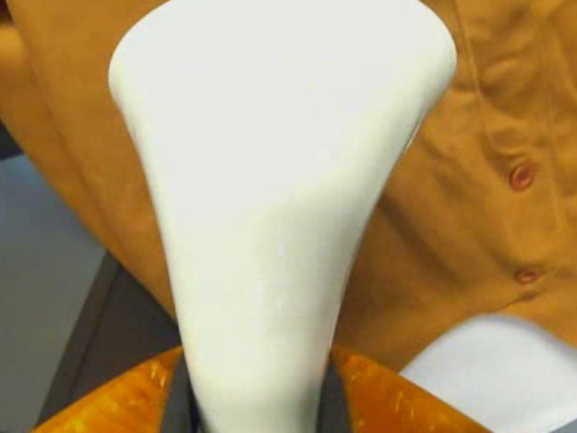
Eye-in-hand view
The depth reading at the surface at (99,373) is 0.239 m.
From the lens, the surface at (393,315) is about 0.305 m away.
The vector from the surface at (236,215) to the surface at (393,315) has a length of 0.211 m.
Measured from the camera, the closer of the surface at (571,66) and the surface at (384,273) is the surface at (571,66).
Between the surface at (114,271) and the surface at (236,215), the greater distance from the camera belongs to the surface at (114,271).
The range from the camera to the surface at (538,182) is 0.242 m.
